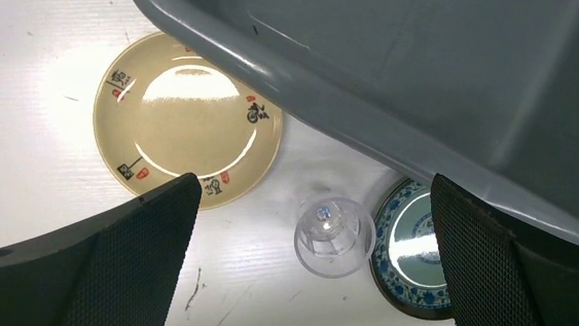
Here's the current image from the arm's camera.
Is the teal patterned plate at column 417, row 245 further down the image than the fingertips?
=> yes
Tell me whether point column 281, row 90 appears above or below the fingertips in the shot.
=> above
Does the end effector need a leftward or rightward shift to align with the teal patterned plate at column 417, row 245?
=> right
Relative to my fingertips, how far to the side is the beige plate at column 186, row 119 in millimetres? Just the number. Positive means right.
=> -116
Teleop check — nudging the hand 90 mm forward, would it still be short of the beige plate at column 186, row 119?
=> yes
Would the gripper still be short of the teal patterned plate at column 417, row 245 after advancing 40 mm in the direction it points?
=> yes
